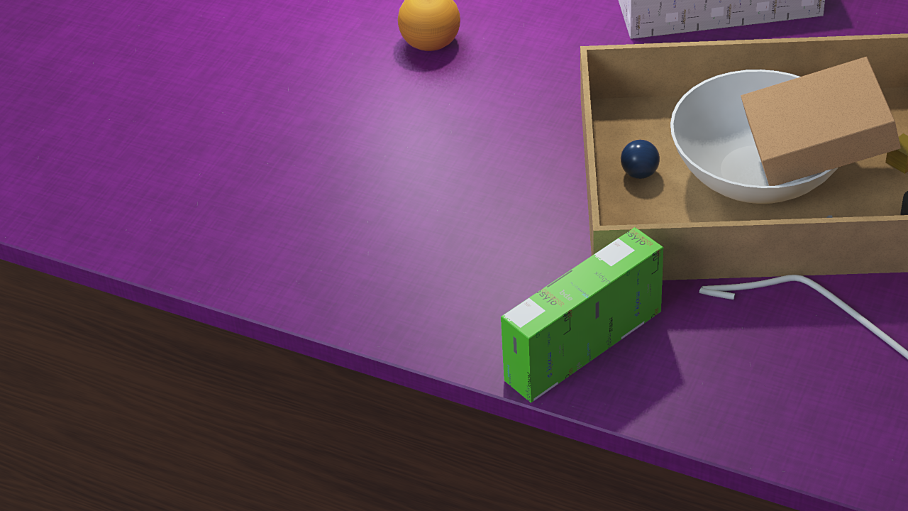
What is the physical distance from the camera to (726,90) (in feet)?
6.558

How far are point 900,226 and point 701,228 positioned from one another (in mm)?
200

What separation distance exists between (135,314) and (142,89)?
814 millimetres

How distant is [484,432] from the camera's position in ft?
8.767

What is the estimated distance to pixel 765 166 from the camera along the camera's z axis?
73.37 inches

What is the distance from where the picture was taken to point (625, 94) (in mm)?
2073

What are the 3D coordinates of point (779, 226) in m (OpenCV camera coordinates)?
(0.329, -0.029, 1.814)

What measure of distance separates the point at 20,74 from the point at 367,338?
0.629m

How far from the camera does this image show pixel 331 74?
2.140 m

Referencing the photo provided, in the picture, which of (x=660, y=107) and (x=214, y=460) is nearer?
(x=660, y=107)

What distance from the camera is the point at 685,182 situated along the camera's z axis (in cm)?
196.9

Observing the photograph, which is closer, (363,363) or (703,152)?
(363,363)

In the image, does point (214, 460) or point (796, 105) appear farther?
point (214, 460)

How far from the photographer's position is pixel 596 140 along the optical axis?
2026mm

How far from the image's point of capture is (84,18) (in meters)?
2.246

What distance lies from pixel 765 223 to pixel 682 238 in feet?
0.277

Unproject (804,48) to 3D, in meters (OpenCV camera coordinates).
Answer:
(0.394, -0.233, 2.024)

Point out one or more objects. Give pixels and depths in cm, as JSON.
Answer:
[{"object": "box", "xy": [820, 121], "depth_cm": 187.4}]
